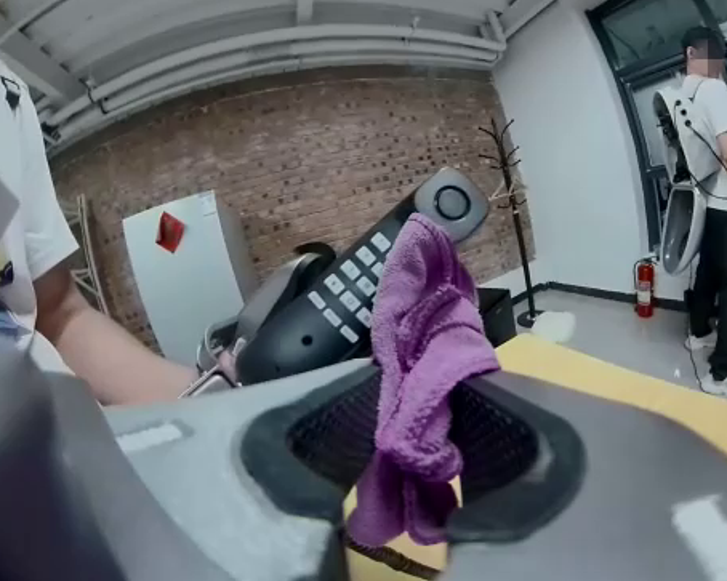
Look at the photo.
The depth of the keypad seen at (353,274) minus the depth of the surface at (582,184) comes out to -1.25m.
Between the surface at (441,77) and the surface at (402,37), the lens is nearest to the surface at (402,37).
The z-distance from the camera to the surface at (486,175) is 1.93m.
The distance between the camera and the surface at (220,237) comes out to 1.10m.
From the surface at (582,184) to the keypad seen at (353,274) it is 2.40m.
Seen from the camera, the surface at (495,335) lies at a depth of 1.42m.
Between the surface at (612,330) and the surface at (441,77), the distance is 2.72m.
